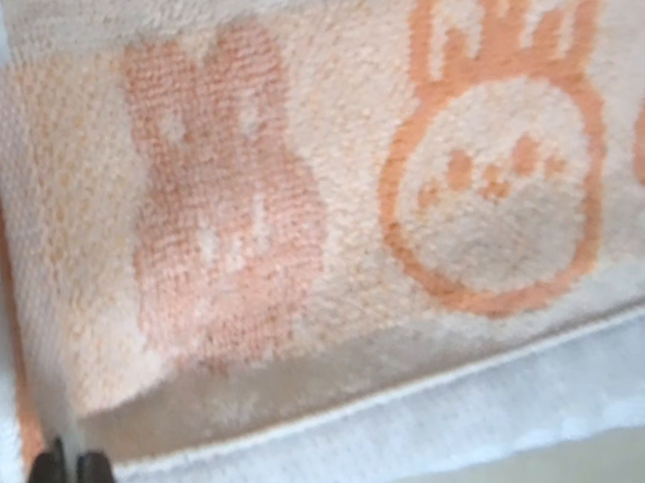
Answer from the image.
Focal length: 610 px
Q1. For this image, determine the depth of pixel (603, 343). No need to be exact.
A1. Measured from the camera, pixel (603, 343) is 17 centimeters away.

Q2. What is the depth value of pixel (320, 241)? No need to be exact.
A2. Relative to the camera, pixel (320, 241) sits at a depth of 12 centimeters.

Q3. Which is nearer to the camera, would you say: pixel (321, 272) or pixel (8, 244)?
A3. When pixel (321, 272) and pixel (8, 244) are compared by distance to the camera, the closer is pixel (8, 244).

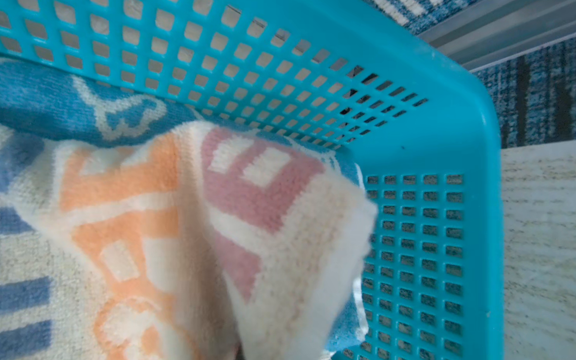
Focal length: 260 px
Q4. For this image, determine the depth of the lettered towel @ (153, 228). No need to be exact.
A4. Measured from the camera, the lettered towel @ (153, 228) is 9 centimeters away.

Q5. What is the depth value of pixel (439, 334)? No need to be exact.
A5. Relative to the camera, pixel (439, 334) sits at a depth of 17 centimeters.

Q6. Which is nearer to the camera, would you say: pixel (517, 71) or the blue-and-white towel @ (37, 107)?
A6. When pixel (517, 71) and the blue-and-white towel @ (37, 107) are compared by distance to the camera, the closer is the blue-and-white towel @ (37, 107).

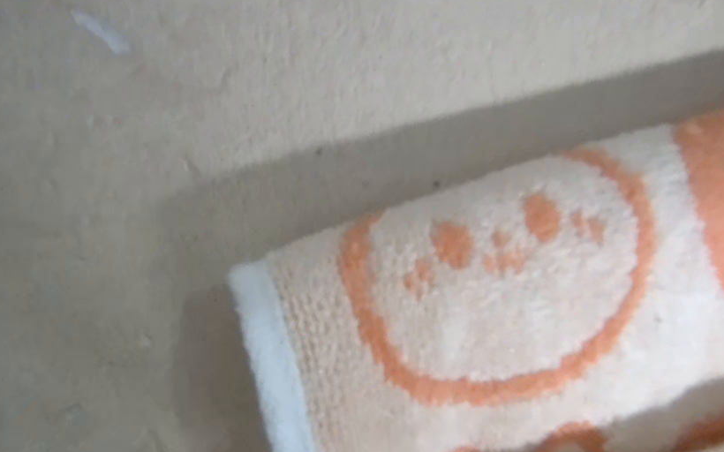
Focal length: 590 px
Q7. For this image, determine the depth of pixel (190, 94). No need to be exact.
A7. Measured from the camera, pixel (190, 94) is 10 centimeters away.

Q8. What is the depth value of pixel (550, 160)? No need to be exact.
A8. Relative to the camera, pixel (550, 160) sits at a depth of 10 centimeters.

